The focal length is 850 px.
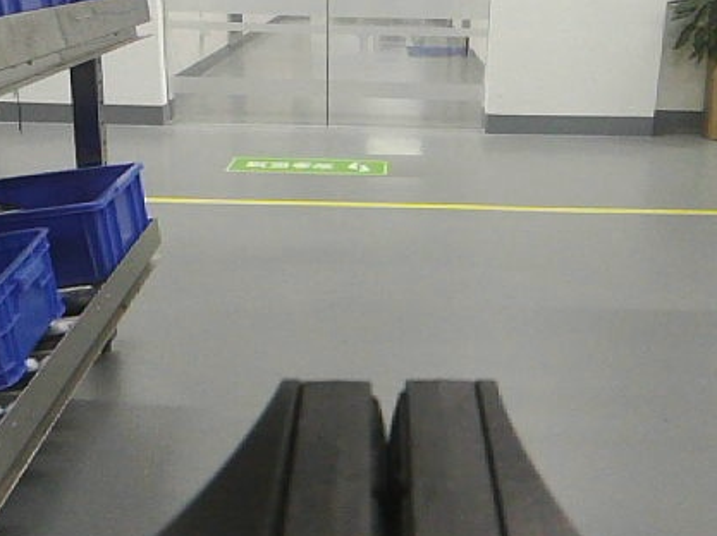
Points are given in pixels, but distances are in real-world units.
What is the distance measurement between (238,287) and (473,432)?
2.50 meters

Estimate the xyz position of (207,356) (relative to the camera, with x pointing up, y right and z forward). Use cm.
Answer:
(-22.2, -38.0, 216.2)

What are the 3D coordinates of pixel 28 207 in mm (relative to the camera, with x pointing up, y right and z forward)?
(138, -736, 1894)

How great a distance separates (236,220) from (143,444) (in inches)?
58.45

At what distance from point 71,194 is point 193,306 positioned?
640 mm

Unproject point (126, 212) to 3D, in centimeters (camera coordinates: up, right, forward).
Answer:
(12.2, -50.1, 182.7)

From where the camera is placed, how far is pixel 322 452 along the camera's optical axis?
99 millimetres

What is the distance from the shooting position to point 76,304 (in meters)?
1.59

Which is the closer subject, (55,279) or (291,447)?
(291,447)

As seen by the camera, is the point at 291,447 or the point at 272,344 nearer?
the point at 291,447

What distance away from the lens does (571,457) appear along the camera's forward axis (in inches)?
70.22

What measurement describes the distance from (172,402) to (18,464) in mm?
746

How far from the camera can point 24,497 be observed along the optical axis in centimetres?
164.3

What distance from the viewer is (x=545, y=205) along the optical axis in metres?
3.41

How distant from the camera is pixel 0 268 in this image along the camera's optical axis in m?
1.50

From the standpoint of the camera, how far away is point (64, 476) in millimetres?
1700

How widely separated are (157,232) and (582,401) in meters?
1.07

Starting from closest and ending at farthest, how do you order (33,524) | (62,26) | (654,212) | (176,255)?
(62,26), (33,524), (176,255), (654,212)

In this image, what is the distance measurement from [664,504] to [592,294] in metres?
0.99

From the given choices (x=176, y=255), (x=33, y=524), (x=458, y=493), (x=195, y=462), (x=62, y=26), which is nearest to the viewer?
(x=458, y=493)

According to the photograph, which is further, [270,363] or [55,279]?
[270,363]

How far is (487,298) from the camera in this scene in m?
2.52

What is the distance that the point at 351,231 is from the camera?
10.118 feet
